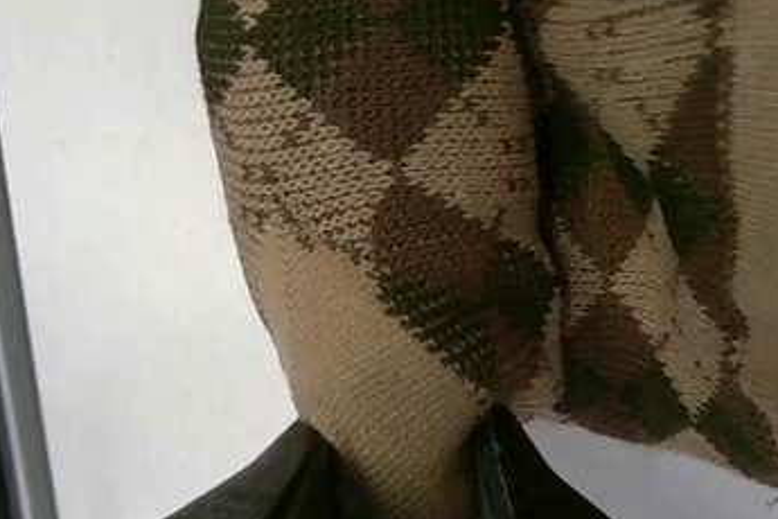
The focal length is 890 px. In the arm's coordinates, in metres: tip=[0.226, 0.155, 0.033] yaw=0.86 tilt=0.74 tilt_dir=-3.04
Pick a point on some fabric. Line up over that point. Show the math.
Fabric: pixel (734, 215)
Spot straight below the gripper: (492, 356)
Offset right in the picture ≈ 0.049 m
Offset up in the picture ≈ 0.044 m
Picture right, in the arm's axes = (cos(yaw), sin(yaw)) = (cos(0.86), sin(0.86)) = (0.652, 0.758)
Picture up, in the arm's axes = (-sin(yaw), cos(yaw)) = (-0.758, 0.652)
Move = offset right × picture right + offset up × picture up = 0.049 × (0.652, 0.758) + 0.044 × (-0.758, 0.652) = (-0.001, 0.066) m
New position = tip + move = (0.226, 0.155) + (-0.001, 0.066) = (0.225, 0.221) m
Length of the move = √((-0.001)² + 0.066²) = 0.066 m
Lined up before the move (within 0.02 m)? 0.066 ≥ 0.02, so no
